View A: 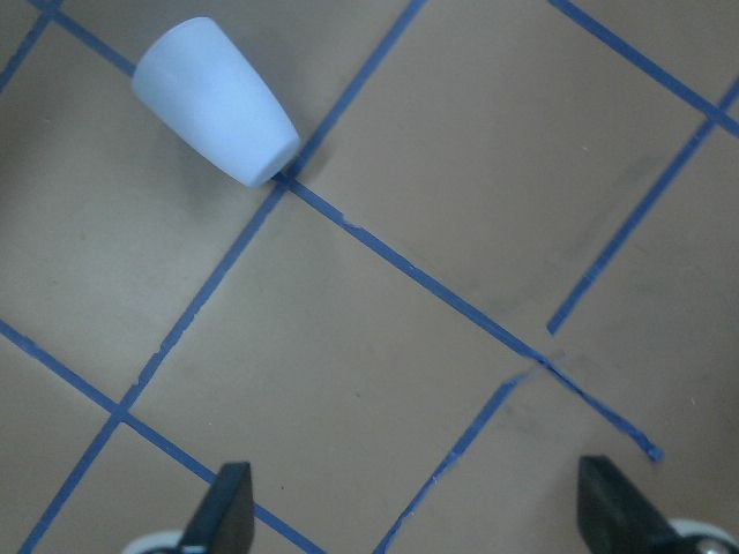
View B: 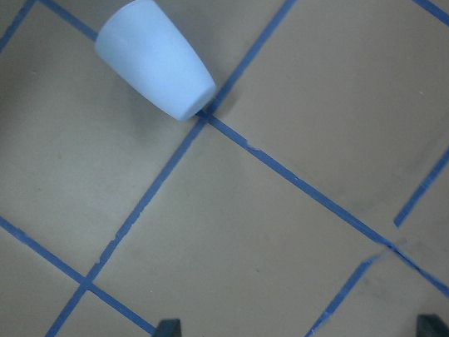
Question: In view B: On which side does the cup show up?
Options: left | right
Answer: left

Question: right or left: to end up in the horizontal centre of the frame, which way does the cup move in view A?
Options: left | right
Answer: right

